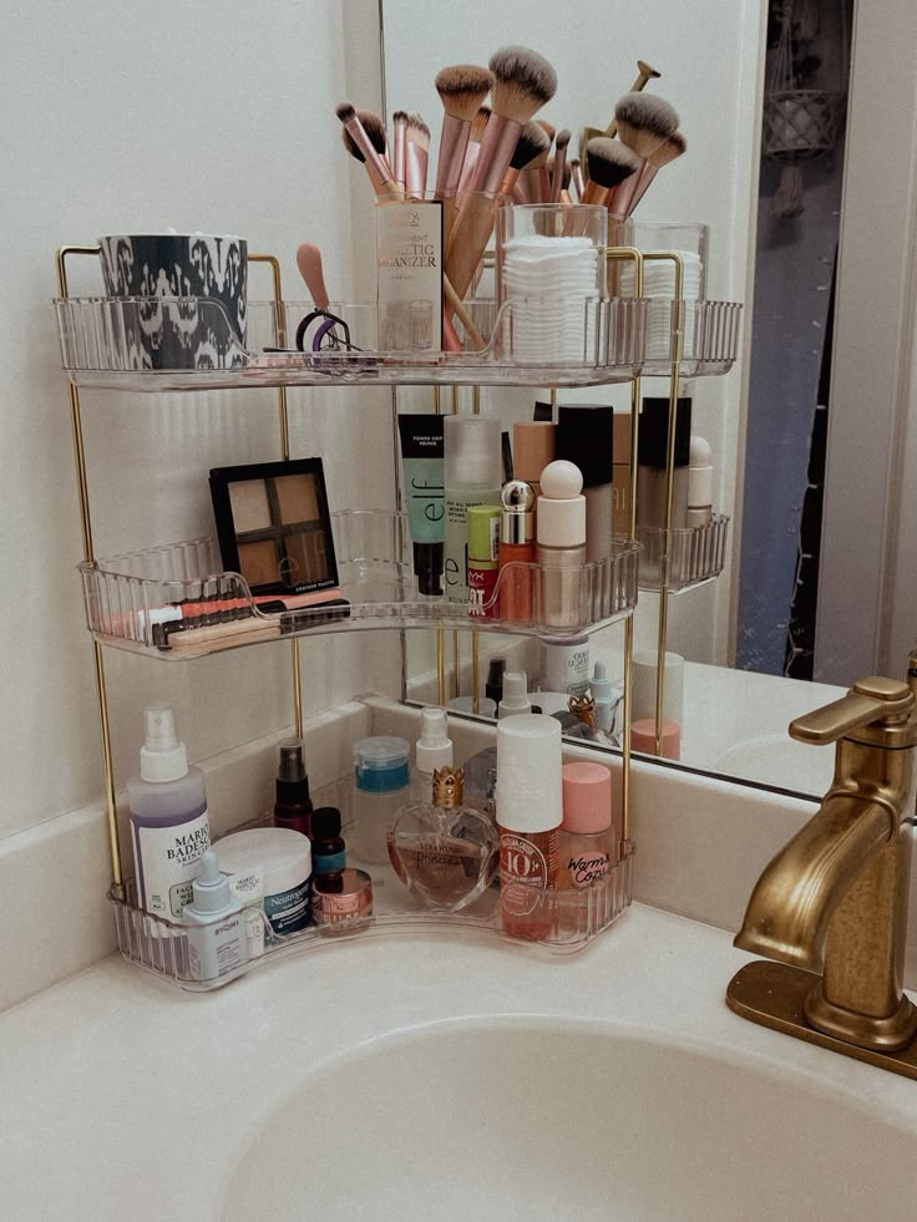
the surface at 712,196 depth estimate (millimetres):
1035
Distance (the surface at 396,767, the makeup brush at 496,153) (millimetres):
400
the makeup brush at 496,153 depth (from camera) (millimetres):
988
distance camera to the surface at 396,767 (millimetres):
1144
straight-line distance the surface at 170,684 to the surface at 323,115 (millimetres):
384
